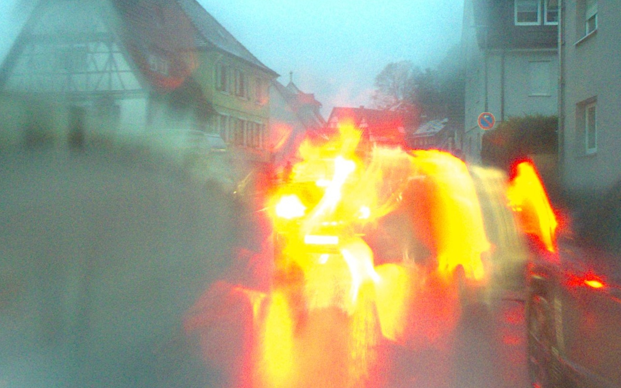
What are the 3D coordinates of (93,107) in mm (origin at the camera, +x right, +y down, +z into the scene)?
(-10037, -3839, 35672)

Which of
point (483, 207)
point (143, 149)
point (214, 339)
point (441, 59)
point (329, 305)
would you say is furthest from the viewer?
point (143, 149)

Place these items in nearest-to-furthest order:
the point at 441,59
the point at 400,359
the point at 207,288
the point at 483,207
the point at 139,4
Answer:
the point at 400,359, the point at 207,288, the point at 483,207, the point at 441,59, the point at 139,4

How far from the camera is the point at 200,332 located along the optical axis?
7.61m

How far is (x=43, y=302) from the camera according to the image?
9.18m

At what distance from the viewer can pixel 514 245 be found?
43.2 ft

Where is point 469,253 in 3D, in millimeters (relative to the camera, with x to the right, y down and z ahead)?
(2705, 954, 13172)

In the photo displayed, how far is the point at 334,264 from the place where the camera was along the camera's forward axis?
1173cm

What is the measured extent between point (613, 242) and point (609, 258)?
0.68ft

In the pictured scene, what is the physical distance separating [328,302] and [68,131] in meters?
20.9

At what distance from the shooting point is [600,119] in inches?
703

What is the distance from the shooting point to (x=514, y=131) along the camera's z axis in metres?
21.6

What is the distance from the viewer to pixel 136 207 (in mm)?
29375

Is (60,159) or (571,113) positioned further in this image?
(60,159)

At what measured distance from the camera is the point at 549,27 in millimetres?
32186

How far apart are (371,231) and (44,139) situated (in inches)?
768

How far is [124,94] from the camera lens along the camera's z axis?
35.4 metres

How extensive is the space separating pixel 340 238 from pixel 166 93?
25.9 metres

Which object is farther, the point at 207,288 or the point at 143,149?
the point at 143,149

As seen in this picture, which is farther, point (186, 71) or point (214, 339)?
point (186, 71)

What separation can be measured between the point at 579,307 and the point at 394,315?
3.75 m

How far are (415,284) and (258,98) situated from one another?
129ft

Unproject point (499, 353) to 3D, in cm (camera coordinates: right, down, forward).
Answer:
(169, 136, 697)
